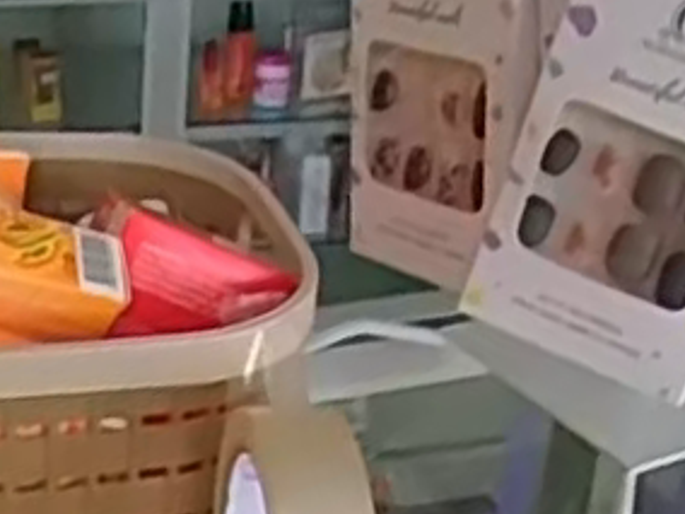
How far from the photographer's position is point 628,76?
0.406m

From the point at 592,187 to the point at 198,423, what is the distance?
0.415 feet

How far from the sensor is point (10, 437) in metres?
0.404

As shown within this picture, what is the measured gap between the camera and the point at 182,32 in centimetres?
185.2

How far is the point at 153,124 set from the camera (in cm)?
186.1

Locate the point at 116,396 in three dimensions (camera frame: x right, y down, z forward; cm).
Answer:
(-6.1, 3.8, 41.0)

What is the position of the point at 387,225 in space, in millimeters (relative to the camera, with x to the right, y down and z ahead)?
(14, -10, 486)

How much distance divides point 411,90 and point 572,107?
7.0 centimetres

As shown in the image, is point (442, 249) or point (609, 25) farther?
point (442, 249)

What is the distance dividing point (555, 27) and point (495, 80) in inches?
1.08

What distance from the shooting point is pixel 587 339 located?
43.3 centimetres

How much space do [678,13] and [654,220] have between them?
0.190 feet

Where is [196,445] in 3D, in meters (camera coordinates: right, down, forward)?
(-0.041, 0.053, 0.425)

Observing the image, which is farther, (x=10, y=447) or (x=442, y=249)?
(x=442, y=249)

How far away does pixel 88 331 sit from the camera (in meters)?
0.420

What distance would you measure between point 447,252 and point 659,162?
79 mm

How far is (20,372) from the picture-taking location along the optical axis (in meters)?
0.398

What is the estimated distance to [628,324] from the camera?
1.396 feet

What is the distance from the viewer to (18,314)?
0.411 m

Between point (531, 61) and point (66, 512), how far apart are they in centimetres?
18.0
